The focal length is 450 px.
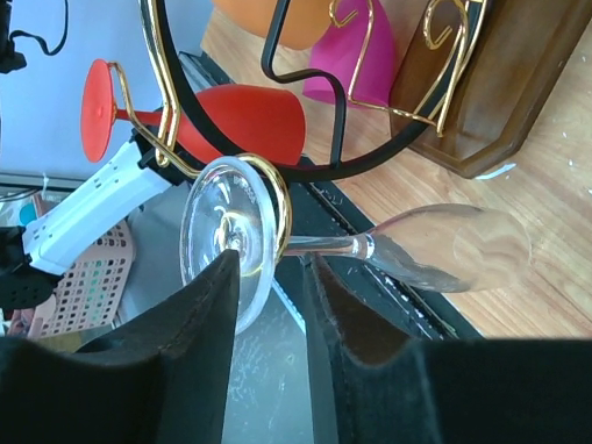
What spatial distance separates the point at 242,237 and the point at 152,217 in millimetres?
724

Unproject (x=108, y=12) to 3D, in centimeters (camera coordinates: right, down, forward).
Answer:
(-29.9, -33.5, 69.9)

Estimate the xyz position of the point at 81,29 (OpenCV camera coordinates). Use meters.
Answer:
(-0.340, -0.305, 0.695)

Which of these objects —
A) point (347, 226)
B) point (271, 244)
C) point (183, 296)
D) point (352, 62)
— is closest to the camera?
point (183, 296)

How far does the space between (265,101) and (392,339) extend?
31.7cm

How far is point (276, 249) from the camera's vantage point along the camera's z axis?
0.517 ft

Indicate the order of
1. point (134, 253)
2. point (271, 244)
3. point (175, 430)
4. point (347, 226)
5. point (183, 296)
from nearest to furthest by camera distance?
1. point (175, 430)
2. point (183, 296)
3. point (271, 244)
4. point (347, 226)
5. point (134, 253)

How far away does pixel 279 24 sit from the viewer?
25.6 cm

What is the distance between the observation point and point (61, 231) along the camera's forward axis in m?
0.542

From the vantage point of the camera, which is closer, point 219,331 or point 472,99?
point 219,331

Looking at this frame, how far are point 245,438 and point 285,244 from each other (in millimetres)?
517

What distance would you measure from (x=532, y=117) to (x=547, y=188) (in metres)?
0.054

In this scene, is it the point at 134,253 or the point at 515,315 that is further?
the point at 134,253

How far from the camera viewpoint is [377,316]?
0.093m

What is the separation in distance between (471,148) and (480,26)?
0.310 feet

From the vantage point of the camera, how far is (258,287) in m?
0.156

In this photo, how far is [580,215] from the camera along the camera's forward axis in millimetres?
317

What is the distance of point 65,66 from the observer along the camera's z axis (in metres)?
0.717

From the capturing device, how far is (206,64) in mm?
749

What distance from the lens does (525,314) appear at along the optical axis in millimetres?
344

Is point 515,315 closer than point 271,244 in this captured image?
No

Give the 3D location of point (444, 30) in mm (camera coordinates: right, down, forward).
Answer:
(122, -156, 363)

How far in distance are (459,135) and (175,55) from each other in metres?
0.242
